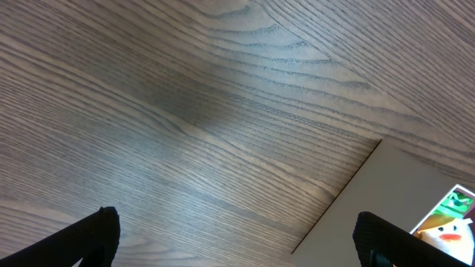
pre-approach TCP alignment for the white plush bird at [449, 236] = 24 centimeters right; 16 centimeters down
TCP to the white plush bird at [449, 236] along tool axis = 13 centimeters
